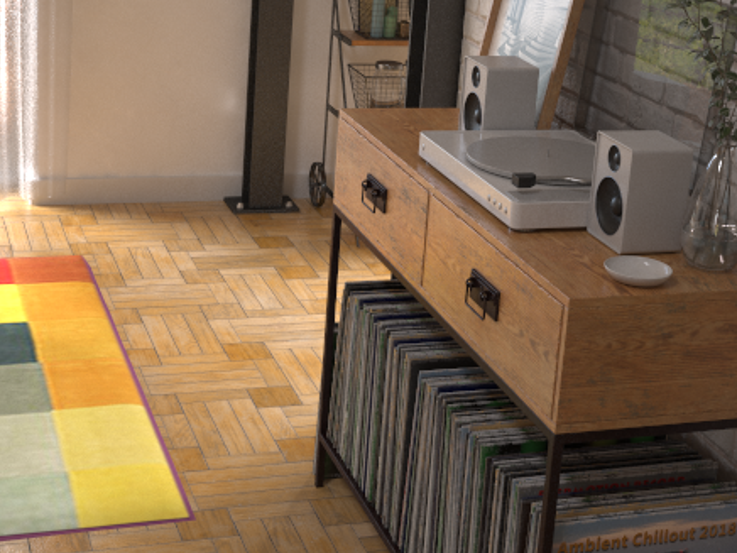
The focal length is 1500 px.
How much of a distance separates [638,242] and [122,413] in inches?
75.4

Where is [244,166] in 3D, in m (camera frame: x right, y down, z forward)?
(-0.49, -0.44, 5.96)

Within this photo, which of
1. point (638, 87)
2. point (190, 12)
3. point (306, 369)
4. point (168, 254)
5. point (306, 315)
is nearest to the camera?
point (638, 87)

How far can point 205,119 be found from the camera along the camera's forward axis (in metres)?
5.89

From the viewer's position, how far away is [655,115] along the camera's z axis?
9.56 ft

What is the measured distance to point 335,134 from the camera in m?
6.08

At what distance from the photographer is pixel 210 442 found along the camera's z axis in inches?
157

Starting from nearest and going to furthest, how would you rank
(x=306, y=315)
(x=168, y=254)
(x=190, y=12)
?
(x=306, y=315) → (x=168, y=254) → (x=190, y=12)

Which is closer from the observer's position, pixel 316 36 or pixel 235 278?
pixel 235 278

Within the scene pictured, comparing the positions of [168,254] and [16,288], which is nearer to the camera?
[16,288]

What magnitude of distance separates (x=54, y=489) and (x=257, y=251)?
1.93 meters

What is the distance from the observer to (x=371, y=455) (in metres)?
3.39

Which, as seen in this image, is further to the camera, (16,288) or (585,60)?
(16,288)

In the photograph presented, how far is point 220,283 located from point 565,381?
9.32 ft

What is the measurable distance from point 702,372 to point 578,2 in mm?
962

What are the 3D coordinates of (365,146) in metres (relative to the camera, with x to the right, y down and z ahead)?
(-0.01, -0.29, 3.29)

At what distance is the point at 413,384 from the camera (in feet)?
10.2

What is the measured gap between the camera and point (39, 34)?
556cm

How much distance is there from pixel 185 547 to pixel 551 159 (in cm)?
128

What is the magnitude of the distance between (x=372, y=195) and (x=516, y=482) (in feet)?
2.65

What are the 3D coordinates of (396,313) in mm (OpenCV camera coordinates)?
(63, 81, 3359)

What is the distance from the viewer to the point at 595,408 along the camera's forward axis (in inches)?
95.8

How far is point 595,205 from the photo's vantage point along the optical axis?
104 inches
